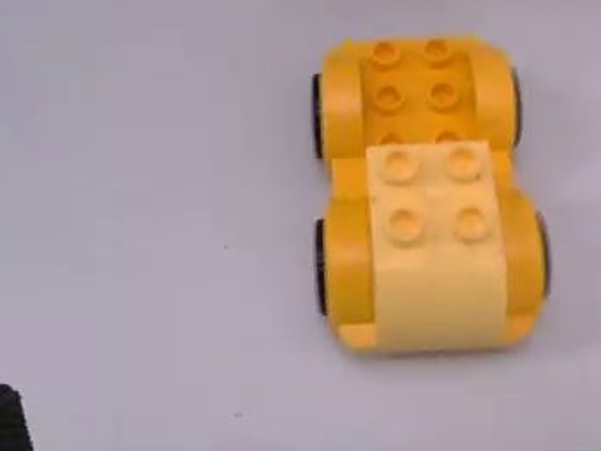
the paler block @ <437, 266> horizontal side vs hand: right
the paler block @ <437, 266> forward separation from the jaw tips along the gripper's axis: 67 mm
